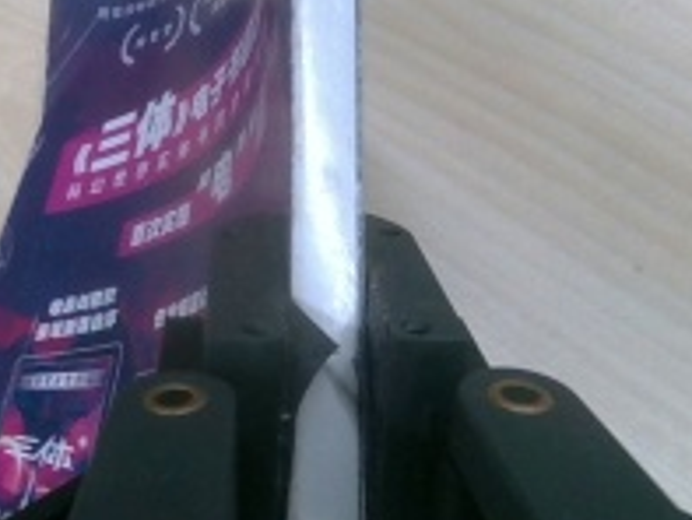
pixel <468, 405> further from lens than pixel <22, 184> no
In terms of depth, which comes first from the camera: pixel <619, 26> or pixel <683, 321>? pixel <683, 321>
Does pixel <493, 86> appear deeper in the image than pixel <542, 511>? yes
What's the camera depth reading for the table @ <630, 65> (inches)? 9.6 in
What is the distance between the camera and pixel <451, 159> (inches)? 9.3 in
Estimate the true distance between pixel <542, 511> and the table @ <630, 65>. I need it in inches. 8.4 in
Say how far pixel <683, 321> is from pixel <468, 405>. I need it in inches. 6.4 in
